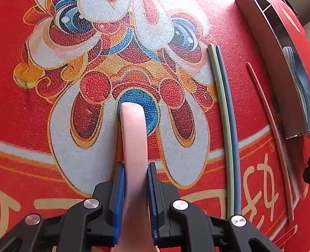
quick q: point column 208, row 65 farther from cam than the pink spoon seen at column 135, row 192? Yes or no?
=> Yes.
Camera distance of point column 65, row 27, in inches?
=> 5.5 inches, roughly.
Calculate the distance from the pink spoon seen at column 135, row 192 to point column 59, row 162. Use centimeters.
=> Approximately 5.3 centimeters.
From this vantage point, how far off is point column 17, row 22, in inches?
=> The camera is 4.8 inches from point column 17, row 22.
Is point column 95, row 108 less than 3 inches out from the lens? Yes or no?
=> No.
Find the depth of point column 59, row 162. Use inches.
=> Close to 4.5 inches.
